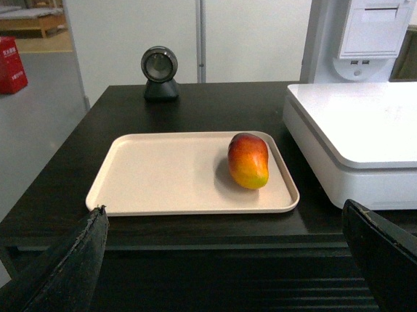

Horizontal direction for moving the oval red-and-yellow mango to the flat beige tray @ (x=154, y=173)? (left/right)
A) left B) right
A
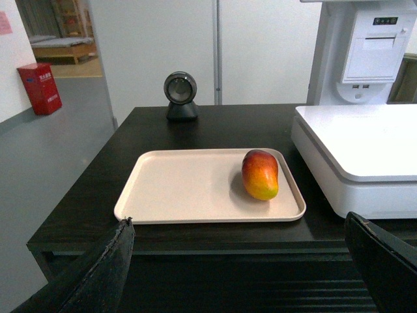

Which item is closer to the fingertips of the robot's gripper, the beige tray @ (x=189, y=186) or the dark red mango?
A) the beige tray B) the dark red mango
B
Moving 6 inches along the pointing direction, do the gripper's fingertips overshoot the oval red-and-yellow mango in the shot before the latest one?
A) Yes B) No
B
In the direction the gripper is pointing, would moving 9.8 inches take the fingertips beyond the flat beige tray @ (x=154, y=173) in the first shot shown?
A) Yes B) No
B
